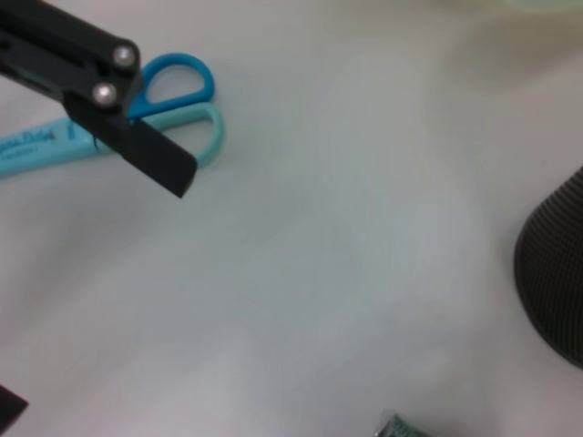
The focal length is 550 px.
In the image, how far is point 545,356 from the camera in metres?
0.204

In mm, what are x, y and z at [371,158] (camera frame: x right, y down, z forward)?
(31, -26, 231)

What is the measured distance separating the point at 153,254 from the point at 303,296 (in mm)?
64

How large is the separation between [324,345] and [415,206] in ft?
0.219

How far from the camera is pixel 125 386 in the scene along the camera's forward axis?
21.0 centimetres

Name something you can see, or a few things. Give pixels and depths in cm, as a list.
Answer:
- scissors [188, 101]: 23.5 cm

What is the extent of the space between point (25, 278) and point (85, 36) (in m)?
0.148

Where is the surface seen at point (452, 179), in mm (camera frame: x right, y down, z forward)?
(63, -16, 226)

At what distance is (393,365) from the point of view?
0.676 feet

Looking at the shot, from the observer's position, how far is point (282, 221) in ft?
0.740

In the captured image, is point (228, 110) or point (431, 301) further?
point (228, 110)

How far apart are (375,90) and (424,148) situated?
34 millimetres

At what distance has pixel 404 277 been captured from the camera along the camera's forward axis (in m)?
0.215

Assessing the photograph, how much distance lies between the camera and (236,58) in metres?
0.250

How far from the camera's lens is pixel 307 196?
0.228 meters

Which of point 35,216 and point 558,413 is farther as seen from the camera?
point 35,216

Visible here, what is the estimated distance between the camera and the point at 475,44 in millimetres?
244
